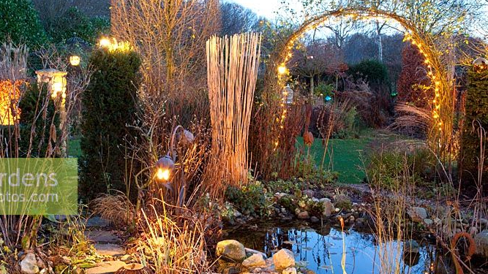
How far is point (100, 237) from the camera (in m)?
4.023
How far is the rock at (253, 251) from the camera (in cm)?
375.2
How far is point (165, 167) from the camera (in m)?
3.170
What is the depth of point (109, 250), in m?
3.693
